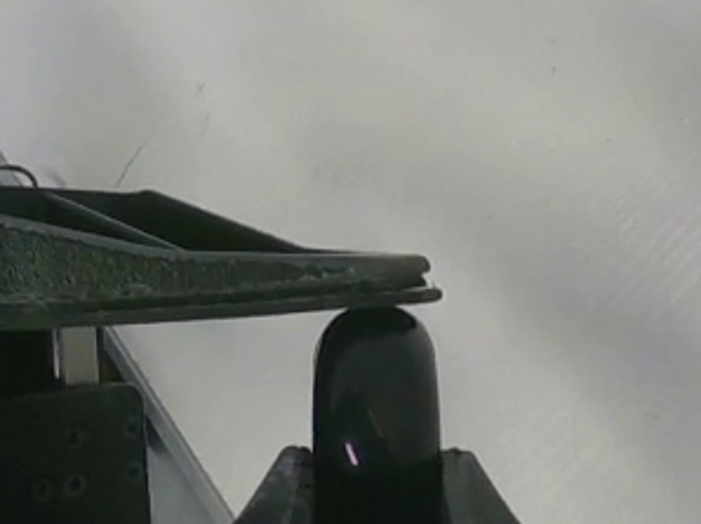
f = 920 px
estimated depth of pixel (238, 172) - 446 mm
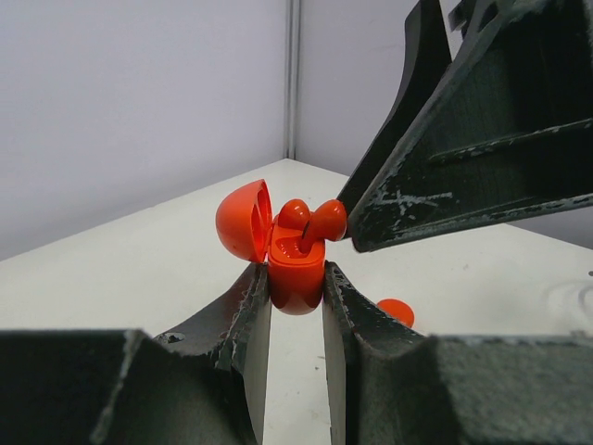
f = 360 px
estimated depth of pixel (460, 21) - 162 mm
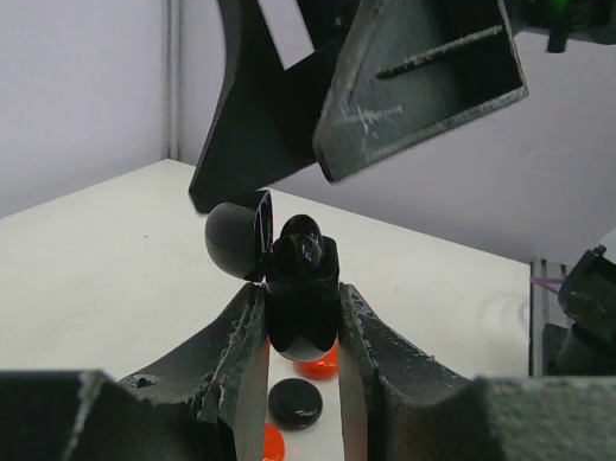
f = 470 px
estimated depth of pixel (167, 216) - 717 mm
